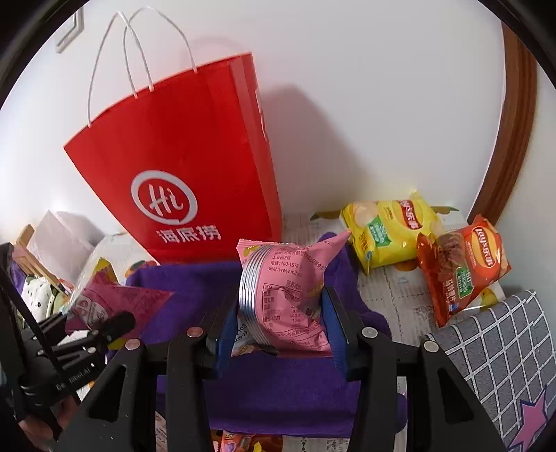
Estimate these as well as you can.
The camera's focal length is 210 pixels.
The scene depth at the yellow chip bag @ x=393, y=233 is 27.0 cm.
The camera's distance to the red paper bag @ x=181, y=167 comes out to 17.8 cm.
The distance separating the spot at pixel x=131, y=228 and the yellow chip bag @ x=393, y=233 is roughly 37.4 cm.
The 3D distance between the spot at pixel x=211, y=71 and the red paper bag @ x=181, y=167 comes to 9.6 cm.
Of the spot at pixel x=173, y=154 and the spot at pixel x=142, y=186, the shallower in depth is the spot at pixel x=173, y=154.
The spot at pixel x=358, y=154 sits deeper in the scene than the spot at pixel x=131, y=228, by 5.1 cm.
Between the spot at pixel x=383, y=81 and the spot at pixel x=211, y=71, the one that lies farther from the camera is the spot at pixel x=383, y=81.
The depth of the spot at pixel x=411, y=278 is 26.8 cm.
